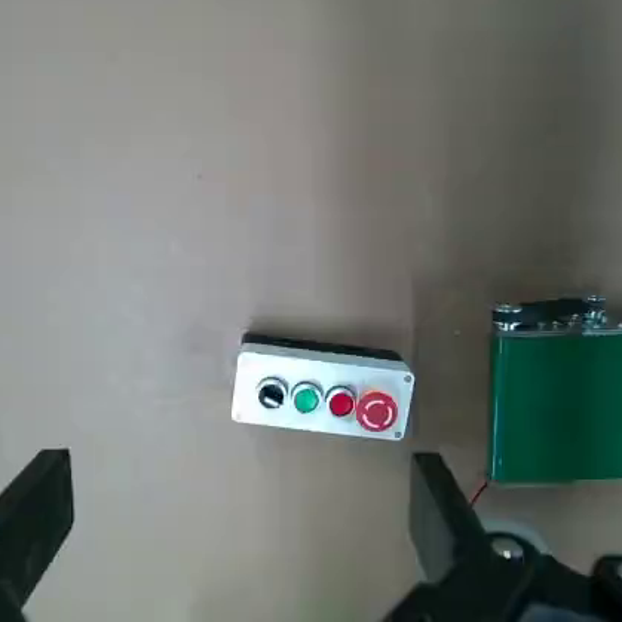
the control box at (305,385) depth from viewpoint (centimetres): 54.6
the control box at (305,385) lateral displacement (centimetres; positive means right): +3.0
